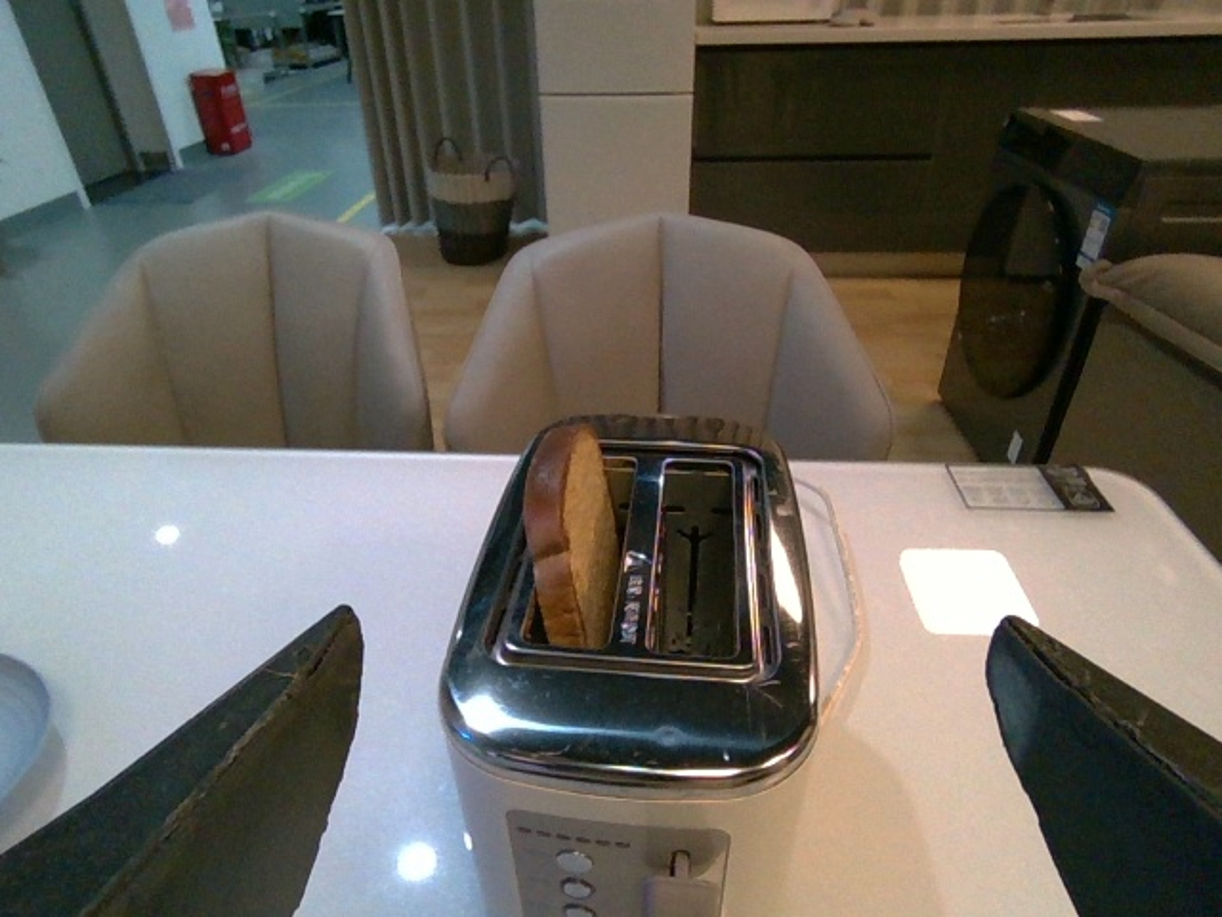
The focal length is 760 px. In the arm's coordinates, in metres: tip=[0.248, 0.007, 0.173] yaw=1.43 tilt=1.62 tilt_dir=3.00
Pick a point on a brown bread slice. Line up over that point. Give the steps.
Brown bread slice: at (571, 535)
Where the gripper would land: below the image
Offset right in the image: about -0.030 m
Offset up in the image: about 0.212 m
Image right, in the arm's axes = (cos(yaw), sin(yaw)) = (cos(1.43), sin(1.43)) = (0.140, 0.990)
Image up, in the arm's axes = (-sin(yaw), cos(yaw)) = (-0.990, 0.140)
Move = offset right * image right + offset up * image up = -0.030 * (0.140, 0.990) + 0.212 * (-0.990, 0.140) = (-0.214, 0.000) m
New position = tip + move = (0.248, 0.007) + (-0.214, 0.000) = (0.034, 0.007) m
Distance to move = sqrt((-0.214)^2 + 0.000^2) = 0.214 m
Lined up before the move (within 0.02 m)? 0.214 >= 0.02, so no
